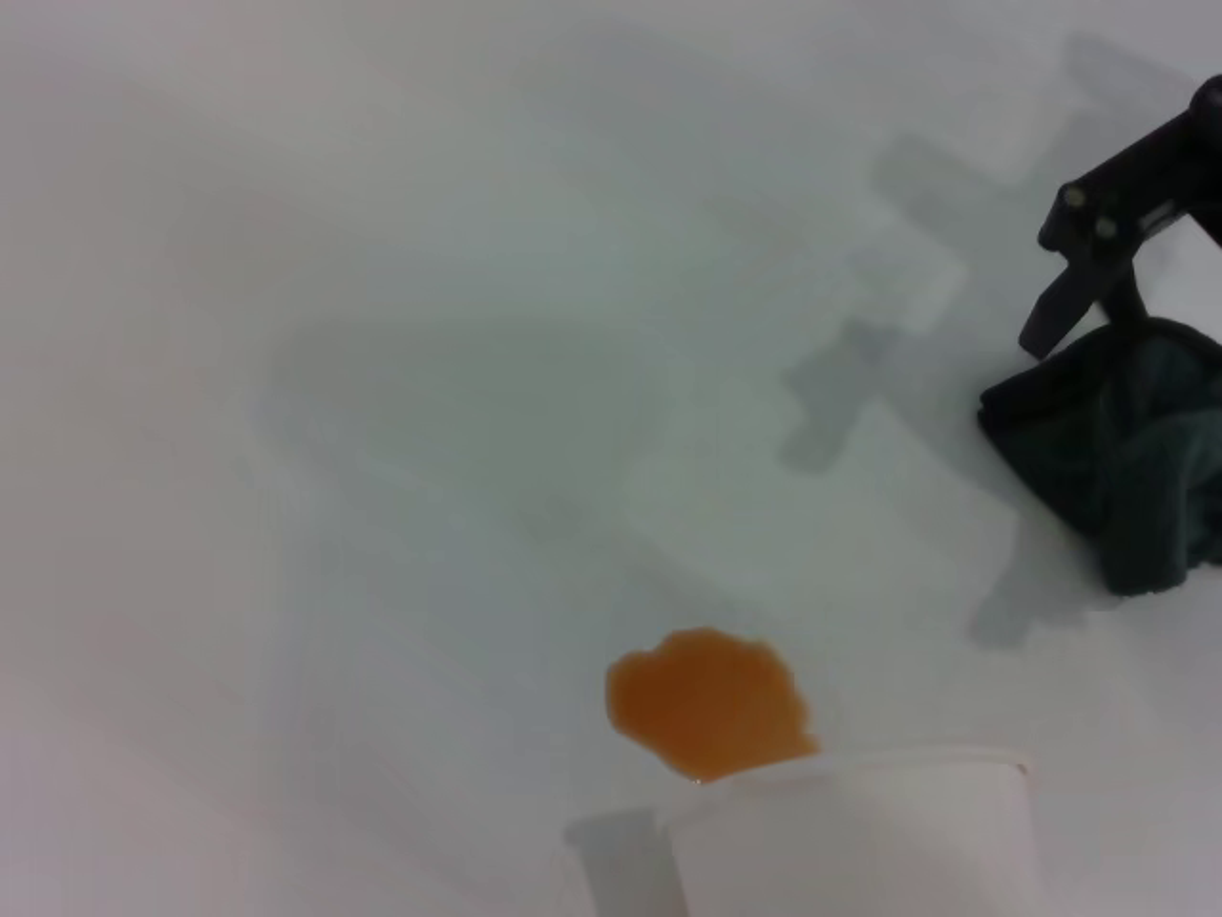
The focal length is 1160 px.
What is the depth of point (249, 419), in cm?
29.0
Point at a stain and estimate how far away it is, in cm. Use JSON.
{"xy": [711, 698], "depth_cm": 28.2}
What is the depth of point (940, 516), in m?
0.34
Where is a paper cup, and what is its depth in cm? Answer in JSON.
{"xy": [905, 831], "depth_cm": 21.0}
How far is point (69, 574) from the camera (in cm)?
25.4
